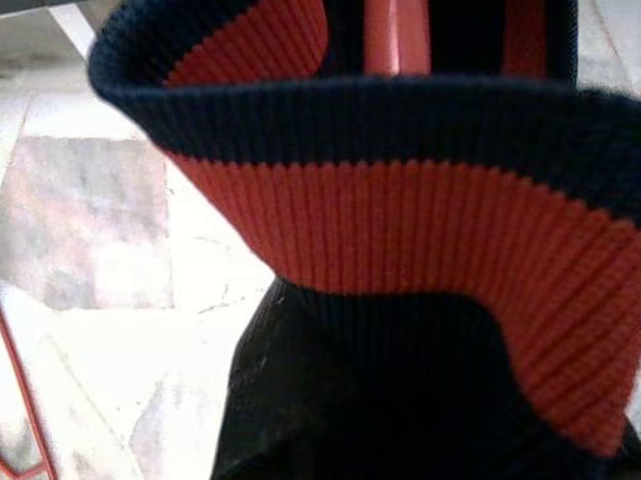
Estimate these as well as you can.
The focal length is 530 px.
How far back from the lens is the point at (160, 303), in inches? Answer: 26.3 inches
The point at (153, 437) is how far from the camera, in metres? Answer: 0.621 metres
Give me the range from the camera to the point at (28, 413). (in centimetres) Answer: 62.5 centimetres
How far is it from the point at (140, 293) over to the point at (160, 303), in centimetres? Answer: 3.1 centimetres
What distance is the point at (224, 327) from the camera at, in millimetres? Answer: 660 millimetres
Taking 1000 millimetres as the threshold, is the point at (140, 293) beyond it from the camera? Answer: Nope
